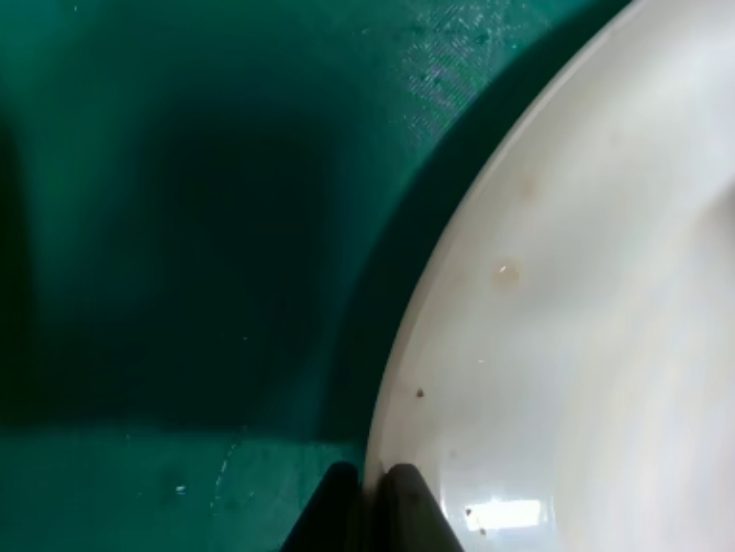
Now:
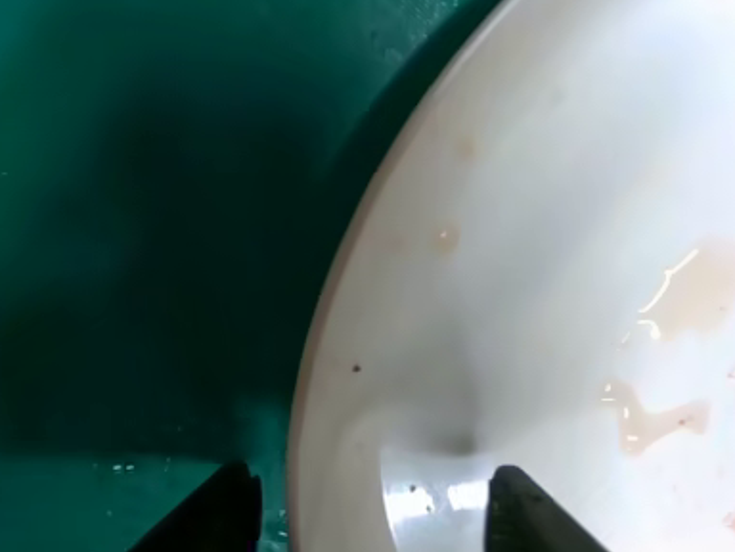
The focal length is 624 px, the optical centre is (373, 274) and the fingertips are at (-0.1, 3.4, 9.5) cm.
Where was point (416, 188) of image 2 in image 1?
[481, 226]
